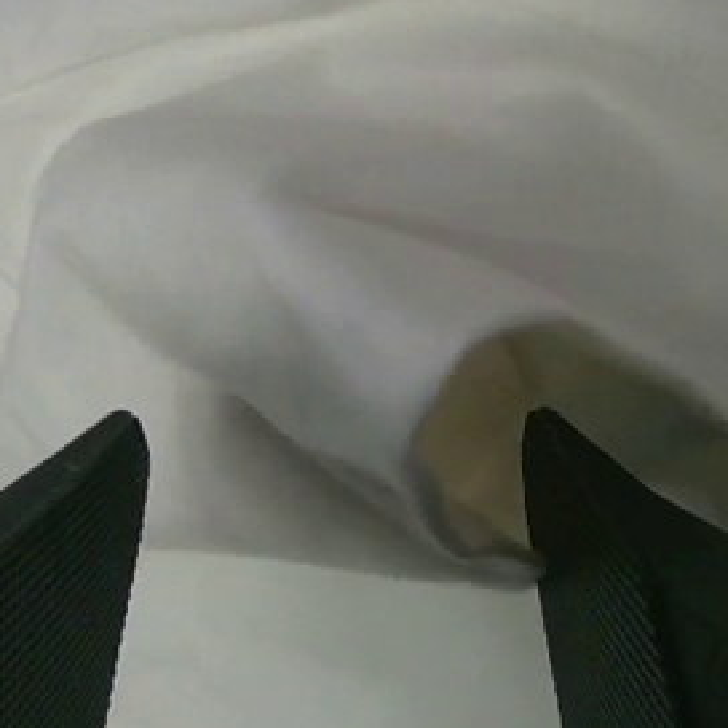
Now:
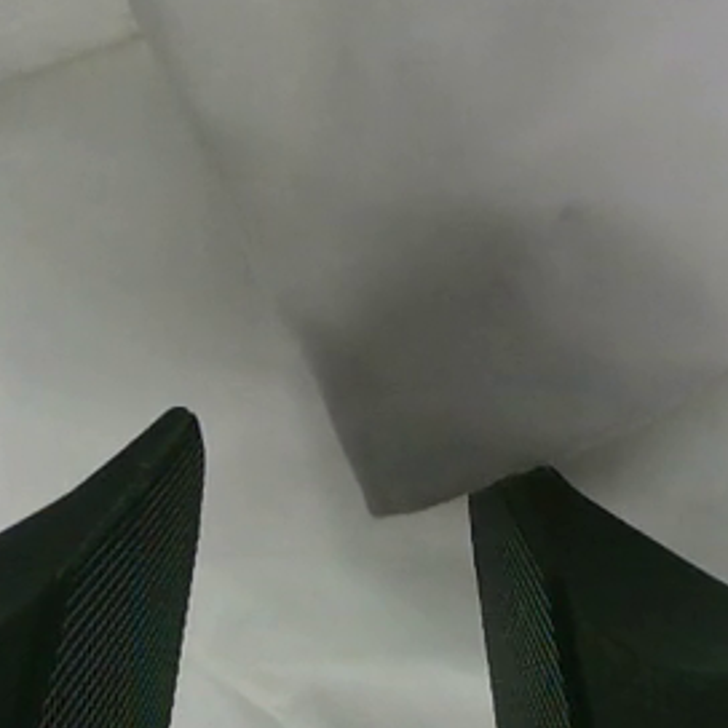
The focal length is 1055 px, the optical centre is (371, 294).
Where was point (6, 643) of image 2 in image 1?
on the gripper
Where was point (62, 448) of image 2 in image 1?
out of view
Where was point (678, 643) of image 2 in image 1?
on the gripper
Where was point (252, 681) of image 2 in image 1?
out of view
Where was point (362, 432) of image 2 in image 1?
moved
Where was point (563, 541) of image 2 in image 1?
on the gripper
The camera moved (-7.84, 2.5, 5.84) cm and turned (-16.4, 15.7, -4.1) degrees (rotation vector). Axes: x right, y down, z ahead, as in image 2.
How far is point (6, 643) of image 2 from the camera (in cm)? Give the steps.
Match in image 1: it moves with the camera, so can't triangulate
Depth ≈ 7.2 cm
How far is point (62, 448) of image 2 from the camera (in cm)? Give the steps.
Match in image 1: out of view, so can't triangulate
Depth ≈ 20.0 cm
